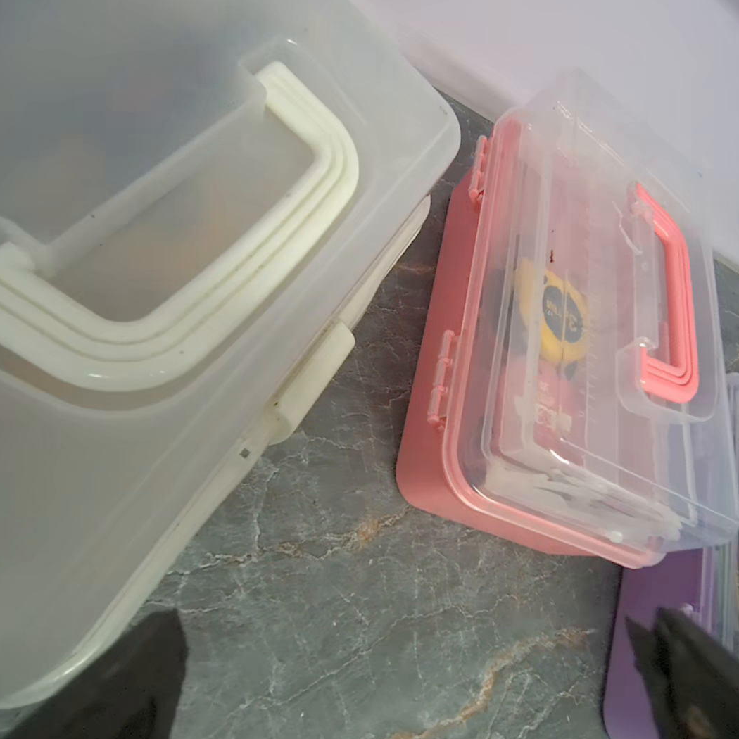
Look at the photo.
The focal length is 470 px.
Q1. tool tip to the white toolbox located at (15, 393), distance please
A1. 107 mm

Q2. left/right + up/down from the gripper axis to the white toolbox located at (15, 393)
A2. left 94 mm and up 31 mm

